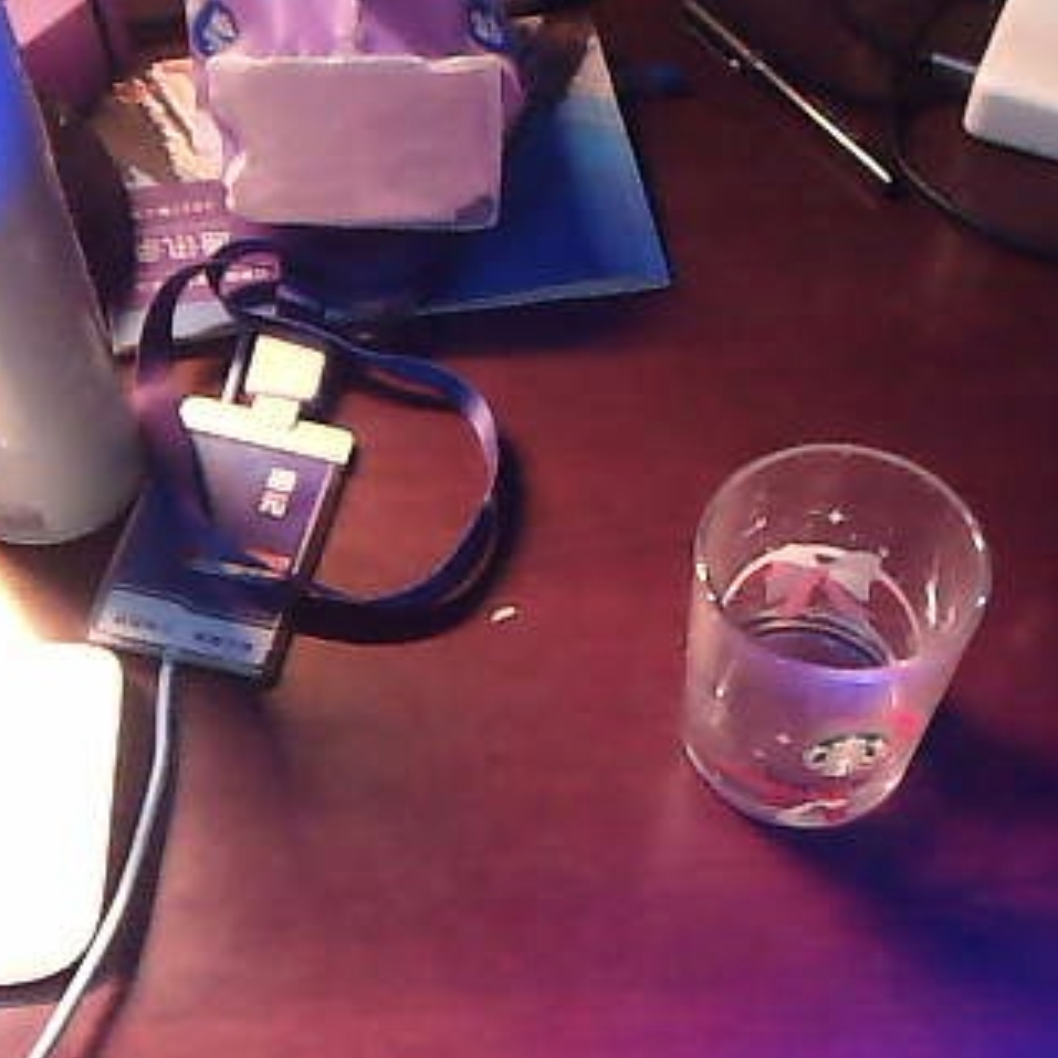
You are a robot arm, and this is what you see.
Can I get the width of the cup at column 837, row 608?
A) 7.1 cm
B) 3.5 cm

A) 7.1 cm

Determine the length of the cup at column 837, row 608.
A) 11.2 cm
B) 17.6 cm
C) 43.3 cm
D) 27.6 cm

A) 11.2 cm

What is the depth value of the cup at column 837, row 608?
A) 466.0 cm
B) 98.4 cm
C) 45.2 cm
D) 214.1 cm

C) 45.2 cm

